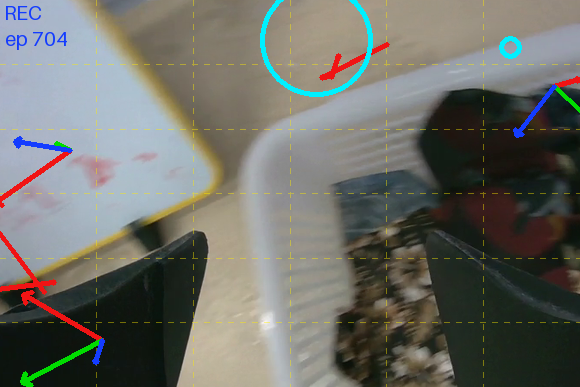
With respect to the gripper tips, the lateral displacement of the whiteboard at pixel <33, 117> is 0.205 m to the left.
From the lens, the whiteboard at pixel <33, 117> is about 0.268 m away.
